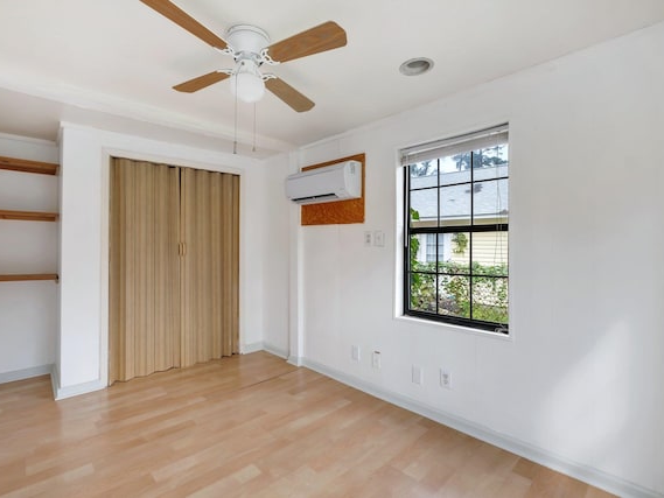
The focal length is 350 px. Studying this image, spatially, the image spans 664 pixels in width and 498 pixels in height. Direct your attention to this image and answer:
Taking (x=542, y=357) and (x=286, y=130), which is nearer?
(x=542, y=357)

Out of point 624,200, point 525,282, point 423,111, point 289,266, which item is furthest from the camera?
point 289,266

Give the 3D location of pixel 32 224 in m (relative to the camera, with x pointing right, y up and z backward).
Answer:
(-2.90, 0.24, -3.34)

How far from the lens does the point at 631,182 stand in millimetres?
1843

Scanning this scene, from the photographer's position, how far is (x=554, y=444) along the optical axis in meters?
2.06

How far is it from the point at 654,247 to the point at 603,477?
1240mm

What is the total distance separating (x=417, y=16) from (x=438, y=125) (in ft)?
3.42

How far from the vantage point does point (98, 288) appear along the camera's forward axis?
3113mm

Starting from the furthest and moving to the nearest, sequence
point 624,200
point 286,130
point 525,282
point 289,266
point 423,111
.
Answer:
point 289,266 > point 286,130 > point 423,111 > point 525,282 > point 624,200

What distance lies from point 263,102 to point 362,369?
240cm

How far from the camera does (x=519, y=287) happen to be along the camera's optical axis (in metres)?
2.22

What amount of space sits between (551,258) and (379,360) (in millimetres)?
1567

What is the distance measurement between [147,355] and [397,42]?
3.44 meters

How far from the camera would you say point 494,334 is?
7.67ft

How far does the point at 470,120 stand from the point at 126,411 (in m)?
3.37

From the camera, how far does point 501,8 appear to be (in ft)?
5.36

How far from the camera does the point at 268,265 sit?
4.26 m

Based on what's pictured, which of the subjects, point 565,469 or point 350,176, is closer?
point 565,469

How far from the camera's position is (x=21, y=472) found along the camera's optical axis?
1965 mm

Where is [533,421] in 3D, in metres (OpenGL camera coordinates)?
(1.22, -1.04, -2.15)

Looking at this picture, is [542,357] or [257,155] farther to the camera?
[257,155]

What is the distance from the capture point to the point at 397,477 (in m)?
1.99

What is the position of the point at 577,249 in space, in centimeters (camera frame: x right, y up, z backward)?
(138, 0, -201)
